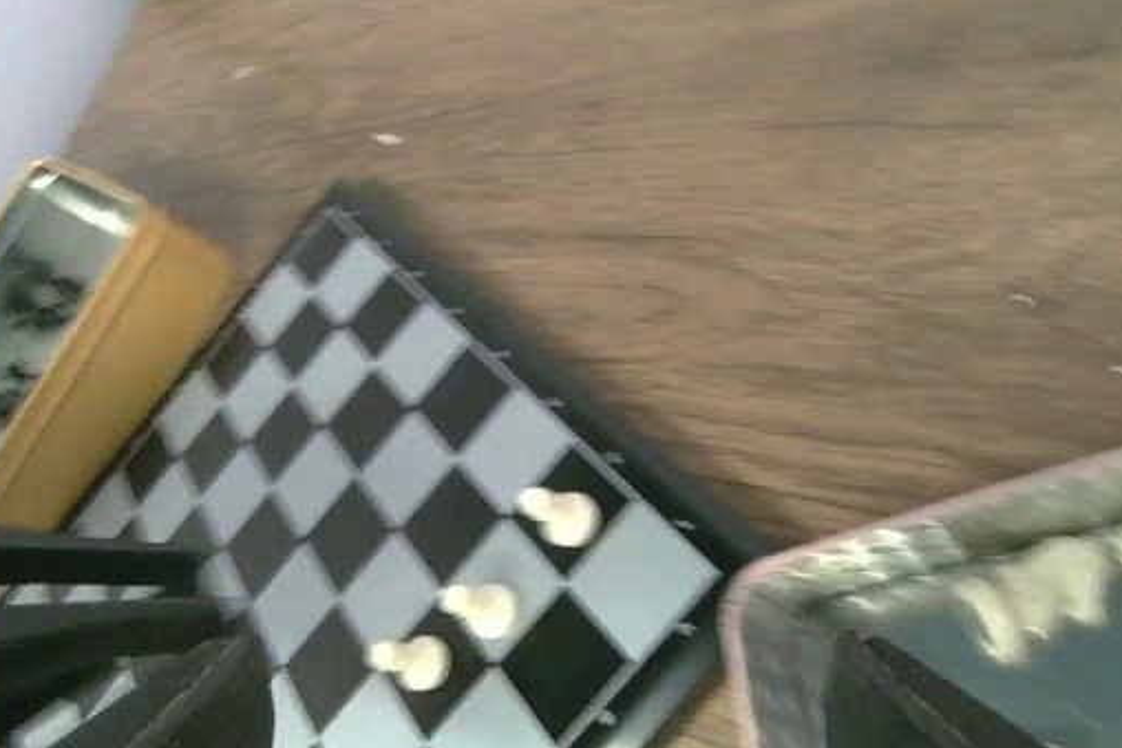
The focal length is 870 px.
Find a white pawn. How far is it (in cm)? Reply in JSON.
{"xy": [568, 517], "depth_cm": 24.8}
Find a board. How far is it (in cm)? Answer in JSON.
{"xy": [347, 446], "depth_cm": 32.1}
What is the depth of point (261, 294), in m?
0.396
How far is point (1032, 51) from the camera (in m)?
0.254
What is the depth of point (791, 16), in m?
0.311
